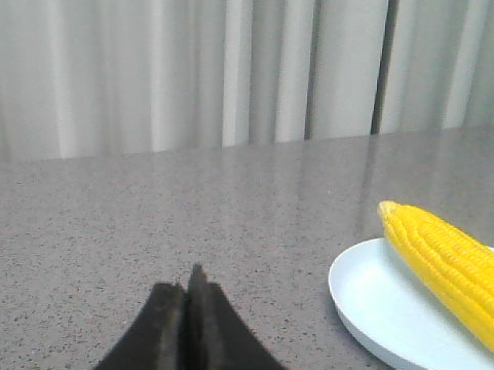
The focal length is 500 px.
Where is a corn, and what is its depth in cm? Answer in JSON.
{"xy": [471, 281], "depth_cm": 34.2}
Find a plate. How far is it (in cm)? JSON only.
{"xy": [389, 311], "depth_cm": 37.7}
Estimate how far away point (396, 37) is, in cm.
76.1
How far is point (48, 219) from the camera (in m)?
0.537
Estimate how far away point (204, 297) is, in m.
0.109
